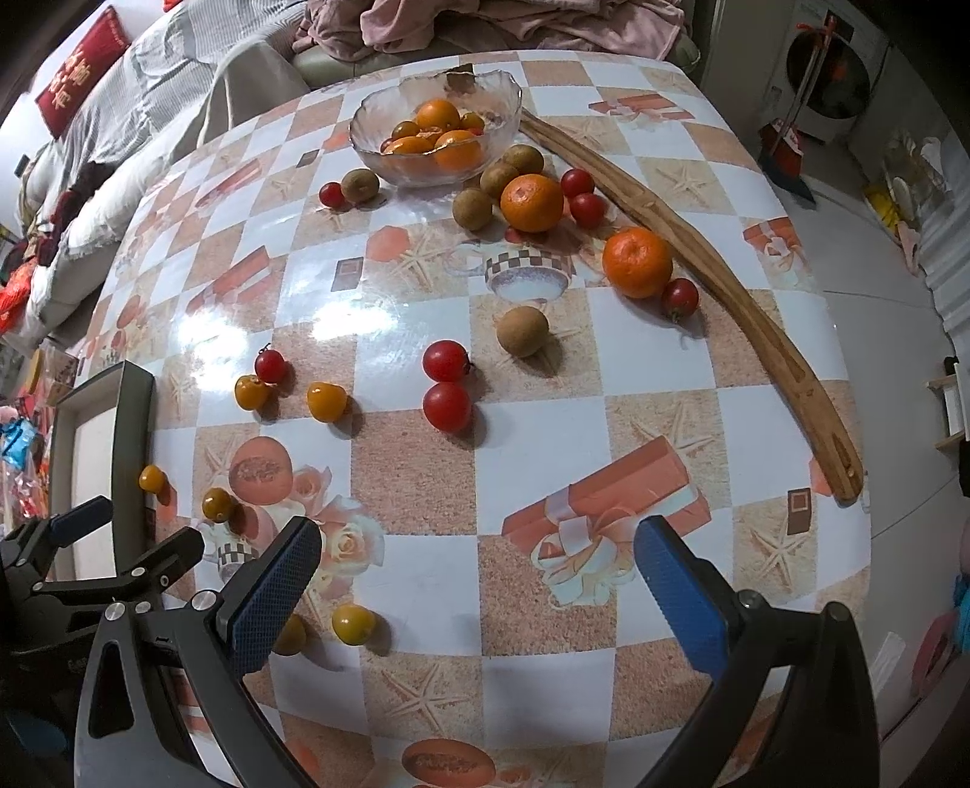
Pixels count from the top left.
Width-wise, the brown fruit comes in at 2.6 centimetres.
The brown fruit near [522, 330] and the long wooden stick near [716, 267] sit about 12.9 centimetres from each other.
